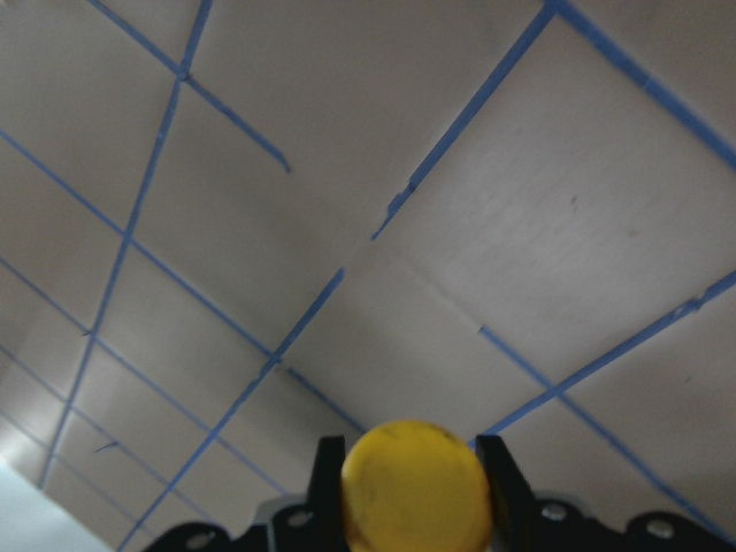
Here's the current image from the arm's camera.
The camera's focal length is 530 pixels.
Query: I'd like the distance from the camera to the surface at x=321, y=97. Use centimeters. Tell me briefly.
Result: Somewhere near 46.9 centimetres.
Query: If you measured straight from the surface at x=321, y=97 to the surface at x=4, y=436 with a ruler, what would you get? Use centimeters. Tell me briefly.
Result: Around 117.7 centimetres.
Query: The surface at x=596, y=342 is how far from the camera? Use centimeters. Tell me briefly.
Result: That's 48.8 centimetres.
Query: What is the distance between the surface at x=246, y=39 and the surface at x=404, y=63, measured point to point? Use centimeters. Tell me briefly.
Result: I get 14.7 centimetres.
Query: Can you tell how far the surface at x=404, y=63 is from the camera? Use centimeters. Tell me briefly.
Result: It's roughly 42.7 centimetres from the lens.
